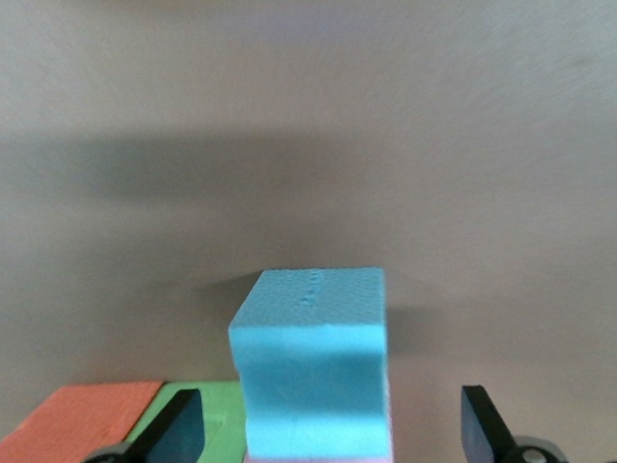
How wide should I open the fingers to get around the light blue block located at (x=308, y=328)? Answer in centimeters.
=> 5 cm.
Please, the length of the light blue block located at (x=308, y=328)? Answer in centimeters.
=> 8 cm.
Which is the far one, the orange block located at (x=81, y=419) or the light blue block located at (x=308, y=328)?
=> The orange block.
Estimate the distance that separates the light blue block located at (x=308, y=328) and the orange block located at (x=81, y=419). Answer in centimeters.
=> 15 cm.
